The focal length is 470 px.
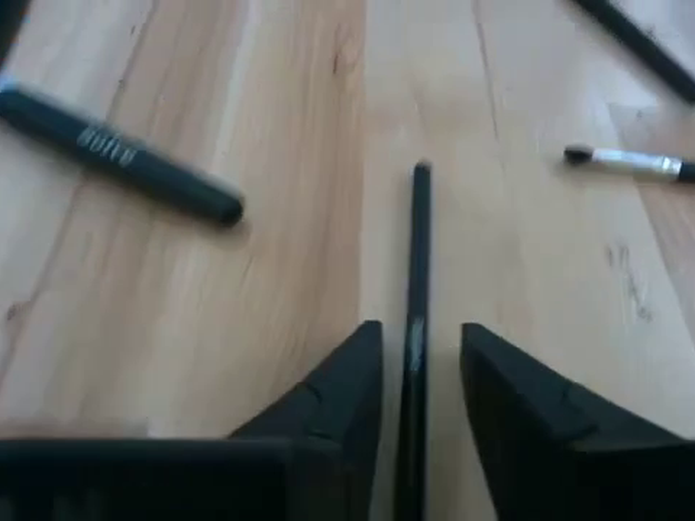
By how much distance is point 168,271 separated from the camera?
0.362ft

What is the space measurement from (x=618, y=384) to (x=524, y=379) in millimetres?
40

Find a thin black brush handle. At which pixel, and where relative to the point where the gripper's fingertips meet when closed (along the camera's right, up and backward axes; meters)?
(419, 248), offset (-0.001, 0.023, -0.003)

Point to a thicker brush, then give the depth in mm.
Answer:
[116, 152], 118 mm

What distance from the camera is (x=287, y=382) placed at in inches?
3.85

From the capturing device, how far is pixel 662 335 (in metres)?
0.104

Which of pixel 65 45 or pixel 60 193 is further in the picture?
pixel 65 45

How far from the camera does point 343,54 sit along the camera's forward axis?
5.69 inches

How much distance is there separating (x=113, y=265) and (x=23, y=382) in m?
0.029

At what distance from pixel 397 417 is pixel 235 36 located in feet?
0.404

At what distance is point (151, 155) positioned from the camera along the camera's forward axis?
4.64 inches

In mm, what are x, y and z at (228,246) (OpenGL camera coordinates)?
(-28, 3, -114)

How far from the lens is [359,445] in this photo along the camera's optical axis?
6.9cm

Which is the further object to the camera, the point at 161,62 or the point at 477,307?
the point at 161,62

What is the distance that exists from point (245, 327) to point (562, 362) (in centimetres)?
7.0

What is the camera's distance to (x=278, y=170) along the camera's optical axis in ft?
0.406

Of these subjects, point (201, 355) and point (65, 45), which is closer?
point (201, 355)

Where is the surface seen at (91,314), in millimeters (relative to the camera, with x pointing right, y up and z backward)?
(-56, -12, -106)

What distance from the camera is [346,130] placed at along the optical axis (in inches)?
5.14
